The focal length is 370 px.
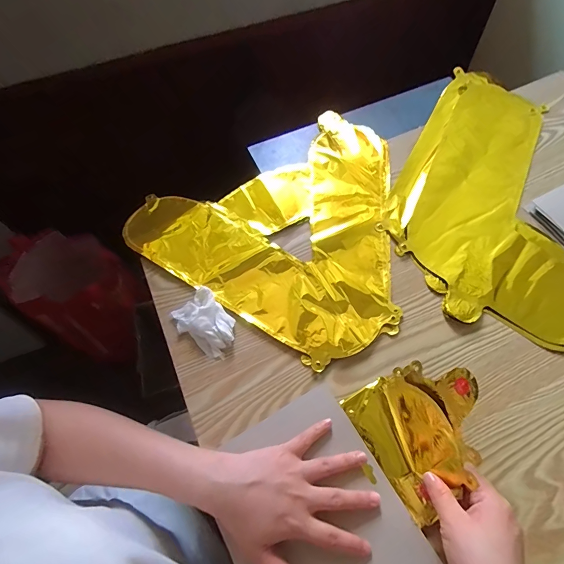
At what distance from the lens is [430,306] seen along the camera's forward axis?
45.6 centimetres

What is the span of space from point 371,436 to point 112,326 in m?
0.911

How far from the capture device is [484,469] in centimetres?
37.6

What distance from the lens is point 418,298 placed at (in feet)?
1.517

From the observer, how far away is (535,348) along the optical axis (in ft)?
1.404

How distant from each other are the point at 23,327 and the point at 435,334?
132.8 centimetres

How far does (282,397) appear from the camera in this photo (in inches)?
16.31

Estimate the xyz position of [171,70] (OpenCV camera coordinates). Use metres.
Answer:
(-0.239, -0.458, 0.794)

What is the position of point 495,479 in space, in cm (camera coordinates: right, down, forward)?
(21.5, 19.9, 37.1)

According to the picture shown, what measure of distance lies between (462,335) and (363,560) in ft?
0.847

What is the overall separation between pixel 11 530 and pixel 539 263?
580mm

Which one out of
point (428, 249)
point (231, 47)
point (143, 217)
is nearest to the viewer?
point (428, 249)

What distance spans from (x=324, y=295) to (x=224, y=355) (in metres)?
0.145

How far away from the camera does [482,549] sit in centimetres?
28.2

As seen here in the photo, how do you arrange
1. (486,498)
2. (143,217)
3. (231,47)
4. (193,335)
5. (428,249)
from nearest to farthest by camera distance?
(486,498), (193,335), (428,249), (143,217), (231,47)

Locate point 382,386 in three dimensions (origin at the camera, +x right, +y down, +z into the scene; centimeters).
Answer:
(11.2, 11.6, 40.9)

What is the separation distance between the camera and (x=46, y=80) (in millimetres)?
788

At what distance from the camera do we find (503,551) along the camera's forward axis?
0.277 meters

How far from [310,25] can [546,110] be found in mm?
534

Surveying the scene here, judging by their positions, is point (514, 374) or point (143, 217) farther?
point (143, 217)

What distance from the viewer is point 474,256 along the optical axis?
1.582 ft

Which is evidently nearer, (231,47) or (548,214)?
(548,214)
